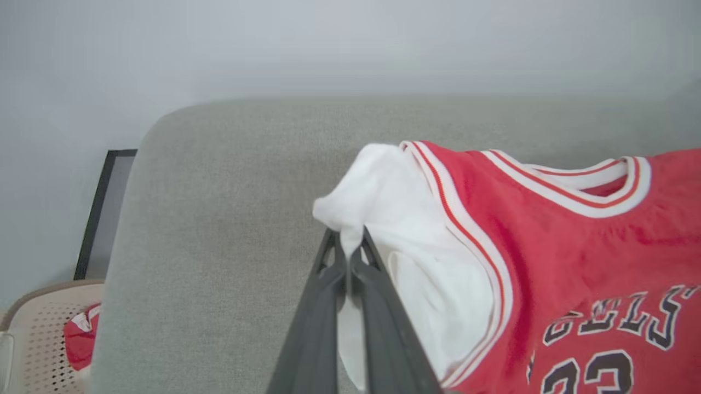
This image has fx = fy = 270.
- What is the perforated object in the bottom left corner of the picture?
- A basket
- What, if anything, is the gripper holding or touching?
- The gripper is holding a white part of a red and white sports jersey.
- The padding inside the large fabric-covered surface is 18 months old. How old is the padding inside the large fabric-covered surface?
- The padding is 18 months old.
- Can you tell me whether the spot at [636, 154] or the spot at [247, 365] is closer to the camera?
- Going with the spot at [247, 365].
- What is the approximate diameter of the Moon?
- About 3,474 kilometres
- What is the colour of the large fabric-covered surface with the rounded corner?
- Grey
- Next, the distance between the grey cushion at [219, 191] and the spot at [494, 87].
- It's about 47.5 cm.
